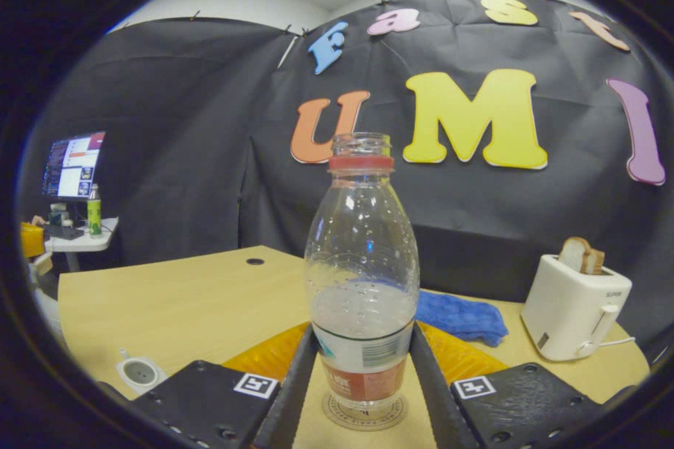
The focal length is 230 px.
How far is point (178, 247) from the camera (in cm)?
83.0
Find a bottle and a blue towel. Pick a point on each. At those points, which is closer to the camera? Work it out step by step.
Bottle: at (360, 257), depth ≈ 9.9 cm
Blue towel: at (467, 319), depth ≈ 37.6 cm
Comparison: 9.9 < 37.6
Closer to the camera: bottle
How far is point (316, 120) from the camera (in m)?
0.821
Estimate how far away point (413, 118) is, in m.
0.591
